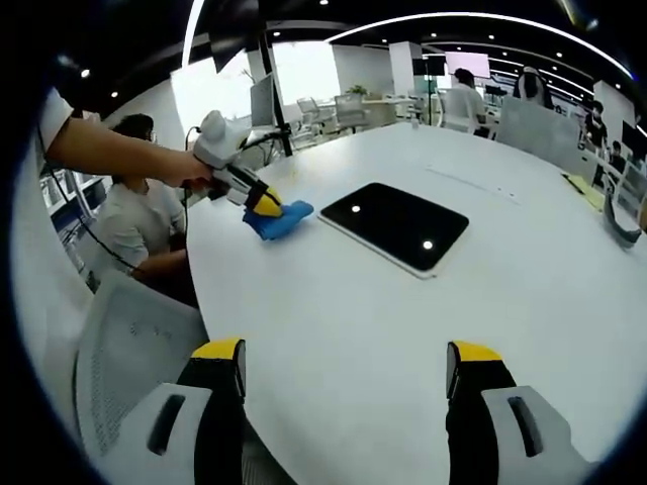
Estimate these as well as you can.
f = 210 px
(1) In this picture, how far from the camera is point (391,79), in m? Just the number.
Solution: 4.21
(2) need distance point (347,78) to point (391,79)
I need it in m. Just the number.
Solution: 1.28
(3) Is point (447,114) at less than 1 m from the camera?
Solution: no
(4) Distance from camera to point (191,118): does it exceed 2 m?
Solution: yes
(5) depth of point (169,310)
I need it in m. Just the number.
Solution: 0.22
